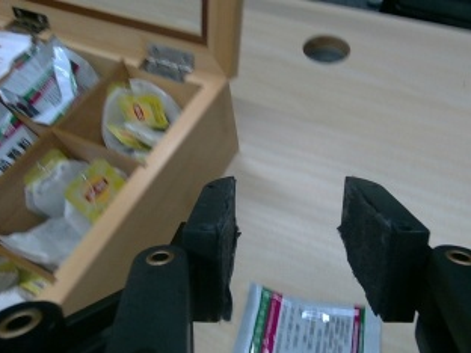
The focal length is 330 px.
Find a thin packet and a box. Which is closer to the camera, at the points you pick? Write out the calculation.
Thin packet: pixel (295, 329), depth ~ 19.9 cm
Box: pixel (110, 36), depth ~ 23.7 cm
Comparison: 19.9 < 23.7
Closer to the camera: thin packet
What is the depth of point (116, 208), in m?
0.17
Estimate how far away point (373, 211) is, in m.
0.08
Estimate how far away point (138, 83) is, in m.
0.23
